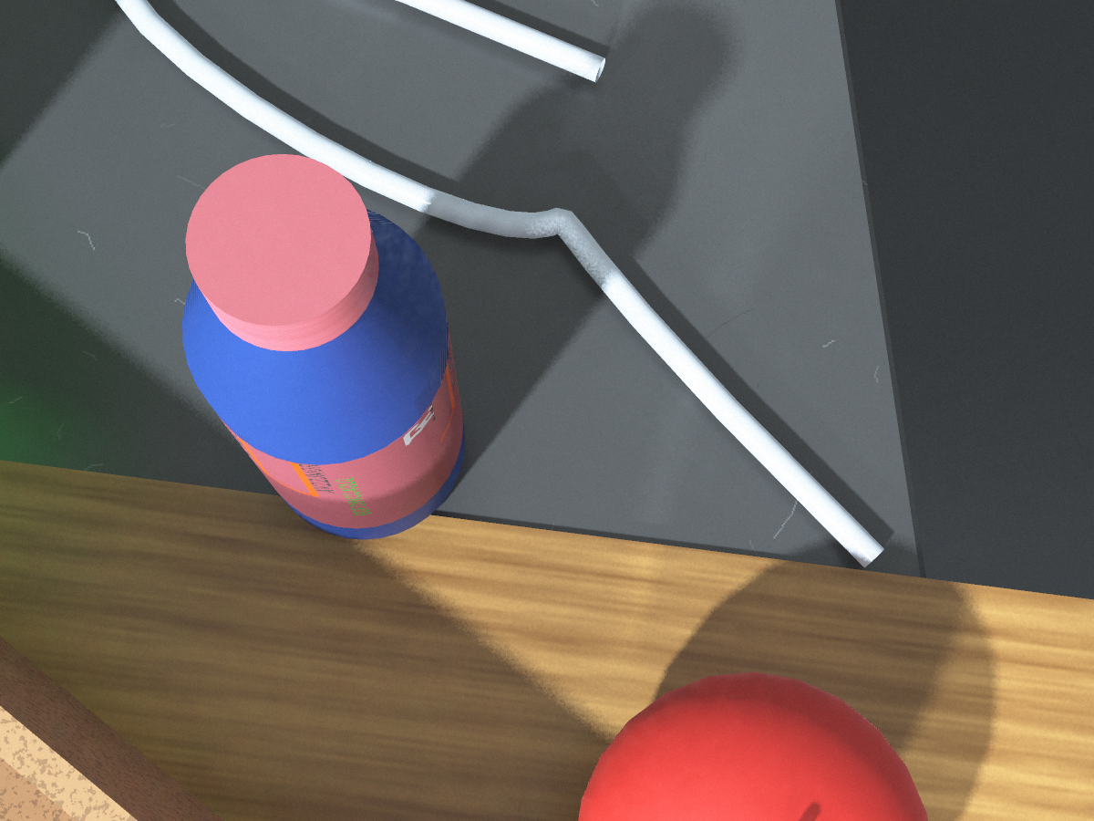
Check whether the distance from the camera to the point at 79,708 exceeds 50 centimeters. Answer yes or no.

No.

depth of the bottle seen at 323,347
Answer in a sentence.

The depth is 24.4 centimeters.

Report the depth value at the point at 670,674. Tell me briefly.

34.4 centimeters from the camera.

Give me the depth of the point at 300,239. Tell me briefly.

Estimated at 23.1 centimeters.

